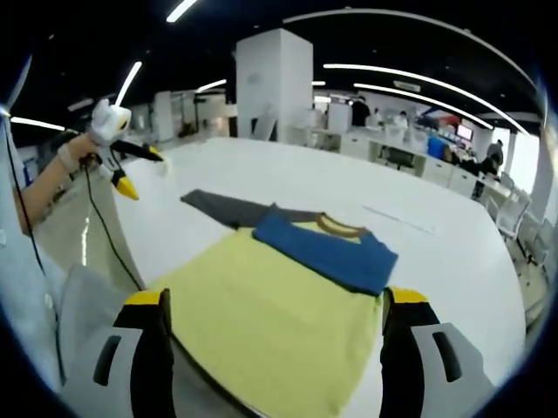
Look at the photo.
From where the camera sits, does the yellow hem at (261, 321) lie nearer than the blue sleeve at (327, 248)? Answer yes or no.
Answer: yes
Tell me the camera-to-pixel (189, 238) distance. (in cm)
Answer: Approximately 40.7 centimeters.
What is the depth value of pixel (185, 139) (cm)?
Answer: 537.0 centimeters, roughly.
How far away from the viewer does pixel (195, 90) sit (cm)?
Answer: Around 491.6 centimeters.
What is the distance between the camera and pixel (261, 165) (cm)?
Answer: Maybe 88.1 centimeters.
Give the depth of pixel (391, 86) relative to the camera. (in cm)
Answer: Somewhere near 423.8 centimeters.
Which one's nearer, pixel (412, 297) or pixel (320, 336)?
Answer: Closer: pixel (412, 297)
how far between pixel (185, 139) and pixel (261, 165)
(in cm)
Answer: Around 578.3 centimeters.
